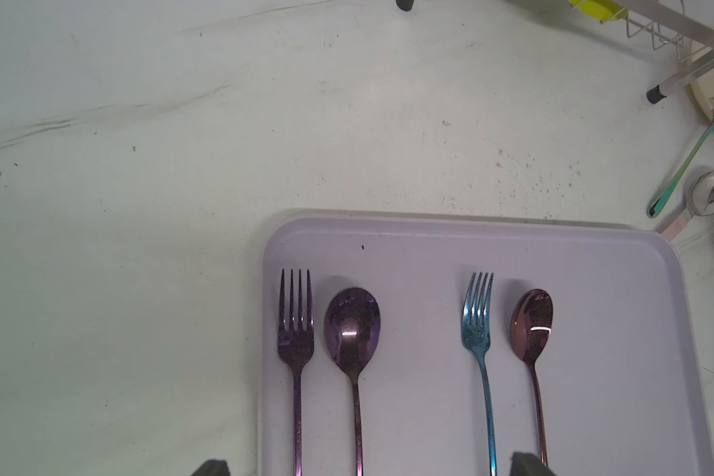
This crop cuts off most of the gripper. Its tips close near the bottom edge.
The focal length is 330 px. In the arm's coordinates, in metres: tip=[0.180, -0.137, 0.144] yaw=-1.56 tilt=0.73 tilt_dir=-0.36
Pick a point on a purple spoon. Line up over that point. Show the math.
Purple spoon: pixel (351, 320)
Going straight down, the gripper lands at: (286, 402)
Error right in the image ≈ 0.039 m
Error up in the image ≈ 0.049 m
Image right, in the arm's axes = (cos(yaw), sin(yaw)) = (cos(-1.56), sin(-1.56)) = (0.011, -1.000)
Image up, in the arm's axes = (-sin(yaw), cos(yaw)) = (1.000, 0.011)
Move = error right × image right + error up × image up = 0.039 × (0.011, -1.000) + 0.049 × (1.000, 0.011) = (0.049, -0.038) m
New position = tip + move = (0.180, -0.137) + (0.049, -0.038) = (0.229, -0.175) m
Length of the move = √(0.049² + (-0.038)²) = 0.062 m
Lined up already (within 0.02 m)? 0.062 ≥ 0.02, so no
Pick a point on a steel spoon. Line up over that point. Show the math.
Steel spoon: pixel (531, 326)
Going straight down, the gripper lands at: (286, 402)
Error right in the image ≈ 0.184 m
Error up in the image ≈ 0.047 m
Image right, in the arm's axes = (cos(yaw), sin(yaw)) = (cos(-1.56), sin(-1.56)) = (0.011, -1.000)
Image up, in the arm's axes = (-sin(yaw), cos(yaw)) = (1.000, 0.011)
Move = error right × image right + error up × image up = 0.184 × (0.011, -1.000) + 0.047 × (1.000, 0.011) = (0.049, -0.183) m
New position = tip + move = (0.180, -0.137) + (0.049, -0.183) = (0.229, -0.320) m
Length of the move = √(0.049² + (-0.183)²) = 0.189 m
Lined up already (within 0.02 m)? 0.189 ≥ 0.02, so no
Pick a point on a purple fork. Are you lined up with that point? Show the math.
Purple fork: pixel (295, 328)
Going straight down, the gripper lands at: (286, 402)
Error right in the image ≈ 0.004 m
Error up in the image ≈ 0.044 m
Image right, in the arm's axes = (cos(yaw), sin(yaw)) = (cos(-1.56), sin(-1.56)) = (0.011, -1.000)
Image up, in the arm's axes = (-sin(yaw), cos(yaw)) = (1.000, 0.011)
Move = error right × image right + error up × image up = 0.004 × (0.011, -1.000) + 0.044 × (1.000, 0.011) = (0.044, -0.004) m
New position = tip + move = (0.180, -0.137) + (0.044, -0.004) = (0.224, -0.141) m
Length of the move = √(0.044² + (-0.004)²) = 0.044 m
Lined up (within 0.02 m)? 0.044 ≥ 0.02, so no
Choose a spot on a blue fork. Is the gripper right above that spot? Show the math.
Blue fork: pixel (474, 326)
Going straight down, the gripper lands at: (286, 402)
Error right in the image ≈ 0.143 m
Error up in the image ≈ 0.047 m
Image right, in the arm's axes = (cos(yaw), sin(yaw)) = (cos(-1.56), sin(-1.56)) = (0.011, -1.000)
Image up, in the arm's axes = (-sin(yaw), cos(yaw)) = (1.000, 0.011)
Move = error right × image right + error up × image up = 0.143 × (0.011, -1.000) + 0.047 × (1.000, 0.011) = (0.049, -0.142) m
New position = tip + move = (0.180, -0.137) + (0.049, -0.142) = (0.229, -0.279) m
Length of the move = √(0.049² + (-0.142)²) = 0.150 m
Lined up (within 0.02 m)? 0.150 ≥ 0.02, so no
